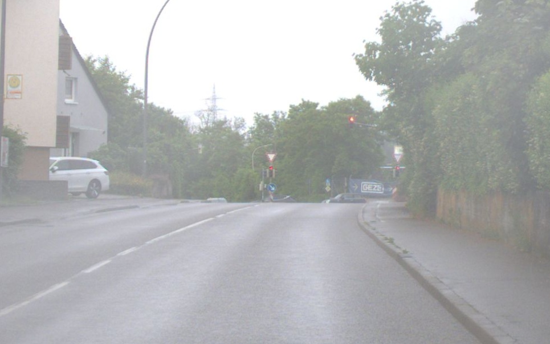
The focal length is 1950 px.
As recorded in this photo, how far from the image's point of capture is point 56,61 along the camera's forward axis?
65414mm

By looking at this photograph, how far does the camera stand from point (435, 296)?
1996cm

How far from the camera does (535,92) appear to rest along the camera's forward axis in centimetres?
2604

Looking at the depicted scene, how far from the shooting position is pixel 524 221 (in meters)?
29.4

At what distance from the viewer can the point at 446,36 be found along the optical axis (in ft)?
152

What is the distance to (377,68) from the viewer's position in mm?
44997

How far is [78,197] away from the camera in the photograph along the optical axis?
2500 inches

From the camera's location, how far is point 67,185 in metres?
63.5

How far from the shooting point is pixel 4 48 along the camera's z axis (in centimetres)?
6350
